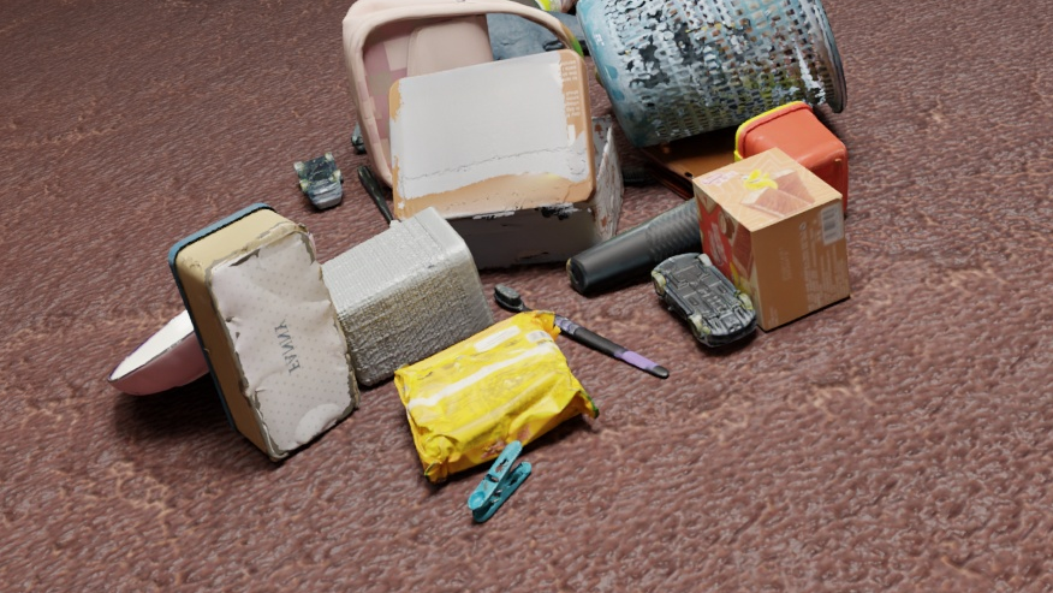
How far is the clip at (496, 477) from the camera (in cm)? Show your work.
Edge pixels: (522, 446), (471, 512)
Physical size ≈ 5.4 cm
Apparent size = √((522 − 471)² + (512 − 446)²) = 83 px
Focal length ≈ 1100 px
Depth = focal length × physical size / apparent size = 1100 × 5.4 / 83 = 71.6 cm
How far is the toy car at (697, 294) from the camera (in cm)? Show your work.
Edge pixels: (667, 258), (742, 339)
Physical size ≈ 8.4 cm
Apparent size = √((742 − 667)² + (339 − 258)²) = 110 px
Depth = focal length × physical size / apparent size = 1100 × 8.4 / 110 = 84.0 cm
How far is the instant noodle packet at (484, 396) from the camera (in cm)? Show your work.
Edge pixels: (409, 427), (567, 361)
Physical size ≈ 12.2 cm
Apparent size = √((567 − 409)² + (427 − 361)²) = 171 px
Depth = focal length × physical size / apparent size = 1100 × 12.2 / 171 = 78.5 cm
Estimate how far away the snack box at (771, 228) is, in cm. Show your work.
Edge pixels: (746, 157), (811, 313)
Physical size ≈ 12.8 cm
Apparent size = √((811 − 746)² + (313 − 157)²) = 169 px
Depth = focal length × physical size / apparent size = 1100 × 12.8 / 169 = 83.3 cm
